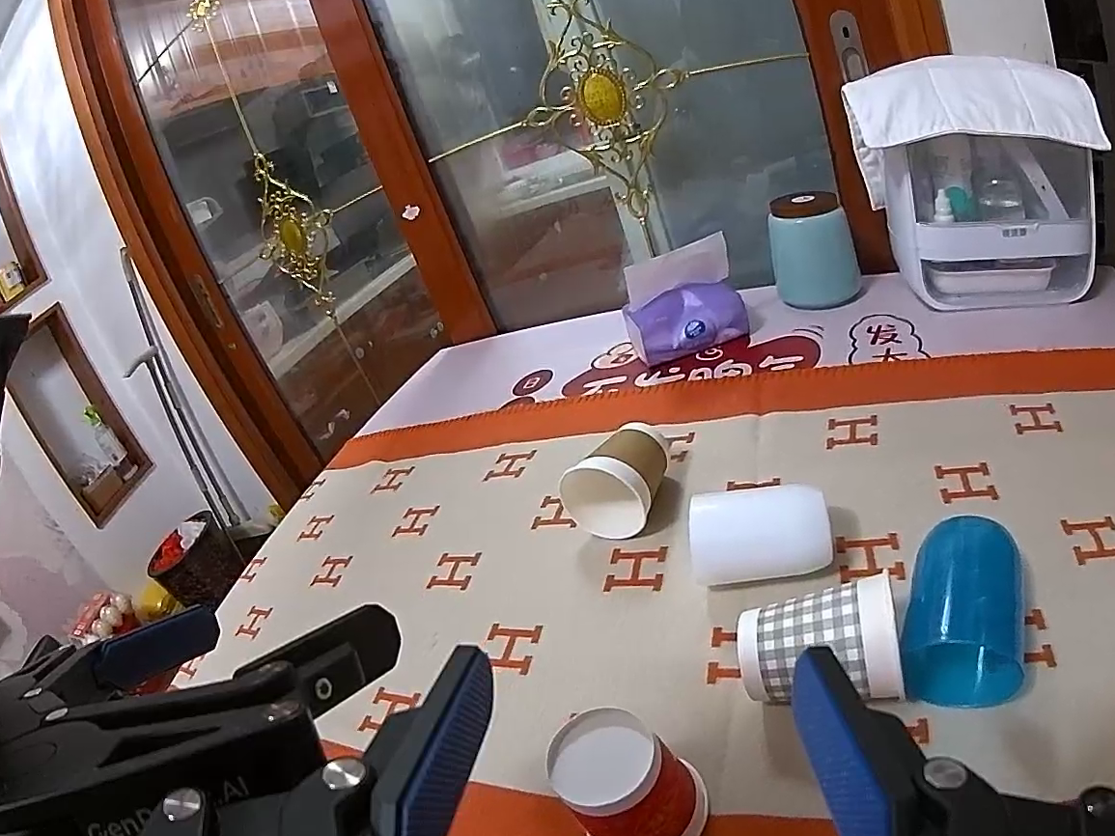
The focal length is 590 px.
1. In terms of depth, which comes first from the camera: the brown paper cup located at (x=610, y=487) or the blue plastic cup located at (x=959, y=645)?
blue plastic cup
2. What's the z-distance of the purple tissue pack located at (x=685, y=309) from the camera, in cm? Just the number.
67.5
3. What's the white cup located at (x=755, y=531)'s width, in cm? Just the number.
6.1
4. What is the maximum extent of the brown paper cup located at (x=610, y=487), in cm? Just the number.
9.6
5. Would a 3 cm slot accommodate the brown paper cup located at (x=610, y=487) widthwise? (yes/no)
No.
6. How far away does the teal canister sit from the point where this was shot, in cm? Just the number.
63.9
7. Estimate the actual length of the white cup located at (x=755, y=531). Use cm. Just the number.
9.2
